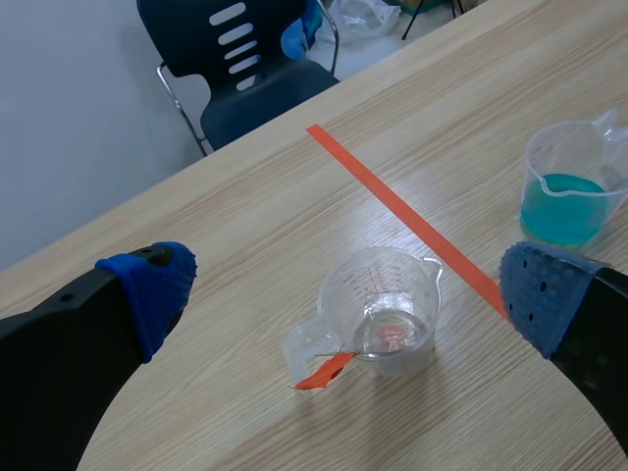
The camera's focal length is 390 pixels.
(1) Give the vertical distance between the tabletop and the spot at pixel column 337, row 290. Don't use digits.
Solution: seven centimetres
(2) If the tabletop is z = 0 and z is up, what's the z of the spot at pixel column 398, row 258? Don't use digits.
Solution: eight centimetres
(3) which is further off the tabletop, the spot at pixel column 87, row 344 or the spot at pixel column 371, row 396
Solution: the spot at pixel column 87, row 344
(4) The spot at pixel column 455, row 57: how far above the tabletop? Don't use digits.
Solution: zero centimetres
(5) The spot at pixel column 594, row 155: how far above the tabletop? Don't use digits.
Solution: five centimetres
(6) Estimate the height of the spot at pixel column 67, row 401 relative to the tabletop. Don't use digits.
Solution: twenty-eight centimetres
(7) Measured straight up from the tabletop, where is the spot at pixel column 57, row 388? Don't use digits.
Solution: twenty-nine centimetres
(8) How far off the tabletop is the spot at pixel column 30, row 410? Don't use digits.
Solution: twenty-nine centimetres
